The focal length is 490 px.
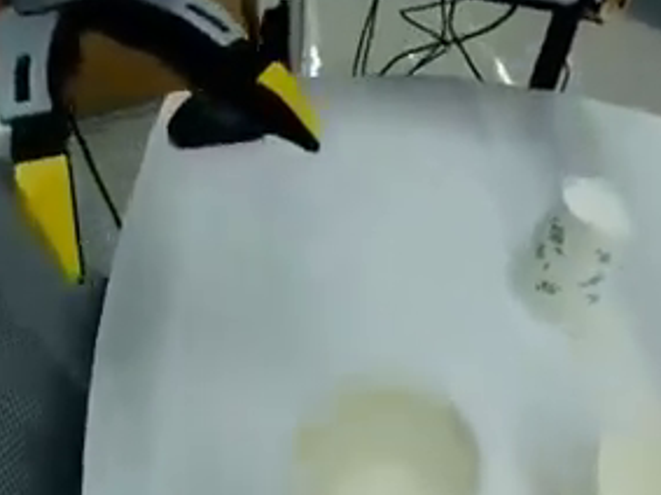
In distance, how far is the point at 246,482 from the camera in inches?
9.36

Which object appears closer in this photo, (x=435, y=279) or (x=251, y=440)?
(x=251, y=440)

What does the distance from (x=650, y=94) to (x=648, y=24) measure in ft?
6.454

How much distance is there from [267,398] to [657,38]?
4368 mm

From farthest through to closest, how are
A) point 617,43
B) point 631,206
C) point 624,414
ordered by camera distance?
1. point 617,43
2. point 631,206
3. point 624,414

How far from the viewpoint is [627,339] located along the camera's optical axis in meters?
0.304

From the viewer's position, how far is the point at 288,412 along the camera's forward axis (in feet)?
0.872

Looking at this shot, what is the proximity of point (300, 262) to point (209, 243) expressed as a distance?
71 mm

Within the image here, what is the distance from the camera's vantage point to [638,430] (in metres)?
0.173

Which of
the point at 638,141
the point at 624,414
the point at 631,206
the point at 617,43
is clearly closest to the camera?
the point at 624,414

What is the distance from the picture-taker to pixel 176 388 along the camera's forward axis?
0.277m

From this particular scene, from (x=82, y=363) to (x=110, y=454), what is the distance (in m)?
0.086

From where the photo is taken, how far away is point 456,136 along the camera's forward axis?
462 mm

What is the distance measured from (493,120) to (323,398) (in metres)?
0.360

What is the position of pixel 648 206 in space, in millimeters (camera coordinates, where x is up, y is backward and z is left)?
(60, -416, -306)

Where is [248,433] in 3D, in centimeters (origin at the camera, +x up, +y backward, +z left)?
(-10.1, -25.7, 4.8)

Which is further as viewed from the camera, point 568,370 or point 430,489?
point 568,370

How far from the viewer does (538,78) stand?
600mm

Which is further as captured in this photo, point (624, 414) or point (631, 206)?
point (631, 206)

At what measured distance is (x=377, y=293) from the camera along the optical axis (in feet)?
1.065

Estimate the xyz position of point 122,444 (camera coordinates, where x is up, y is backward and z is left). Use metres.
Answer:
(-0.105, -0.252, 0.125)

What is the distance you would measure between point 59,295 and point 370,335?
21.7 centimetres

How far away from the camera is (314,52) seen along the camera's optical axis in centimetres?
216.9
